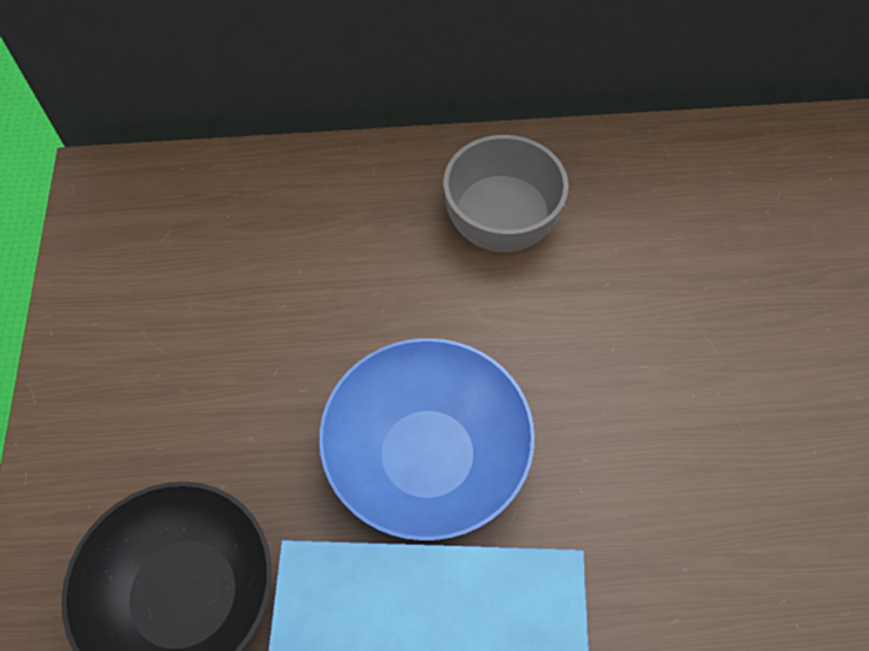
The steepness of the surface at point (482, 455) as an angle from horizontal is 35°.
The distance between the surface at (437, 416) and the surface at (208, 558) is 18.4 centimeters.
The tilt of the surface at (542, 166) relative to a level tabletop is 81°.
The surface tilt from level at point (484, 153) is 83°.
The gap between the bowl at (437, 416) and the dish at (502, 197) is 9.7 centimeters.
